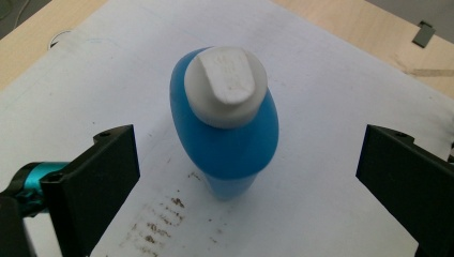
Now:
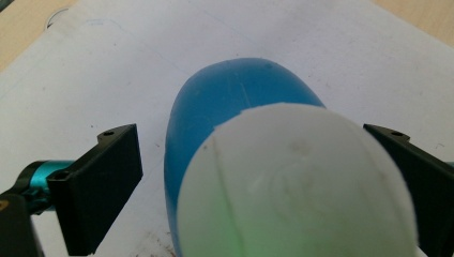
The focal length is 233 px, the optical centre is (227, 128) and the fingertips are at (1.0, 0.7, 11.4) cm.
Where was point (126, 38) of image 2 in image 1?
[121, 52]
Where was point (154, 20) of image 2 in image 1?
[144, 39]
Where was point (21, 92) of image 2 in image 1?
[30, 98]
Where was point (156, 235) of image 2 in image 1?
[152, 206]
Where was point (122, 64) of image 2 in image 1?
[119, 73]
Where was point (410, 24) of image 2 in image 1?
[342, 39]
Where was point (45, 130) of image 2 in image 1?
[53, 128]
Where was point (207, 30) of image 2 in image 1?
[187, 45]
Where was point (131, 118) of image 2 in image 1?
[129, 115]
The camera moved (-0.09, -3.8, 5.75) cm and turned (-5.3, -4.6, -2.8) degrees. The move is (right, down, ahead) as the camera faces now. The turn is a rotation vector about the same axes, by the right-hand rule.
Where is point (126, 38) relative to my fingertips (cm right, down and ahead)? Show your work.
In image 1: (121, 52)
Lens distortion: small
With the camera's turn undone = (121, 52) rotated by (5.3, 4.6, 2.8) degrees = (144, 26)
Disparity in x = 144 − 126 = 18 px
Pixels from centre = 144 − 227 = -83 px
Depth = (focal length × move right − pixels from centre × move ahead) ÷ disparity = (233 × (-0.09) − (-83) × 5.75) ÷ 18 = (-20.97 − (-477.25)) ÷ 18 = 456.28 ÷ 18 = 25.3 cm
Right of the camera = (x − centre x) × depth ÷ focal length = (126 − 227) × 25.3 ÷ 233 = -11.0 cm
Down from the camera = (y − centre y) × depth ÷ focal length = (38 − 128) × 25.3 ÷ 233 = -9.8 cm
Offset = (right, down, depth) − fingertips = (-11.0, -9.8, 25.3) − (1.0, 0.7, 11.4) = (-12.0, -10.5, 13.9) cm
If I closed now, would that point be between the fingertips? no
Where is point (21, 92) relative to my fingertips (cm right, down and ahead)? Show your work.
In image 1: (30, 98)
Lens distortion: small
With the camera's turn undone = (30, 98) rotated by (5.3, 4.6, 2.8) degrees = (59, 70)
Disparity in x = 59 − 21 = 38 px
Pixels from centre = 59 − 227 = -168 px
Depth = (focal length × move right − pixels from centre × move ahead) ÷ disparity = (233 × (-0.09) − (-168) × 5.75) ÷ 38 = (-20.97 − (-966)) ÷ 38 = 945.03 ÷ 38 = 24.9 cm
Right of the camera ≈ -22.2 cm
Down from the camera ≈ -3.9 cm
Offset = (right, down, depth) − fingertips = (-22.2, -3.9, 24.9) − (1.0, 0.7, 11.4) = (-23.2, -4.6, 13.5) cm
If I closed now, would that point be between the fingertips? no
